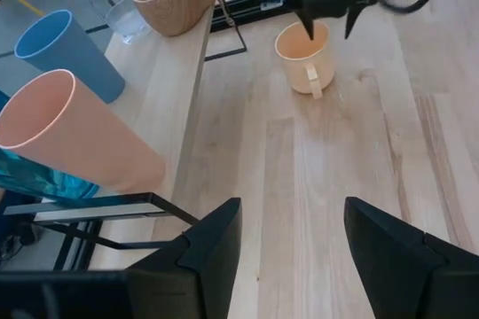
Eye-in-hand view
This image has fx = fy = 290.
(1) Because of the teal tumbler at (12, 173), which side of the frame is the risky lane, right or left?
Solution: left
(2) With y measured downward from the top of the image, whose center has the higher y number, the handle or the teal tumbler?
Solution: the teal tumbler
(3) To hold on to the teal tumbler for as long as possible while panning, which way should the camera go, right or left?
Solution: left
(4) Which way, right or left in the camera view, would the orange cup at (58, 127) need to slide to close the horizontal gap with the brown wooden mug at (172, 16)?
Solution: right
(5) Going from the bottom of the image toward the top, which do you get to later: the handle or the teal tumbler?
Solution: the handle
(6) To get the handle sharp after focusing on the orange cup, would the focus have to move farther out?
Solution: yes
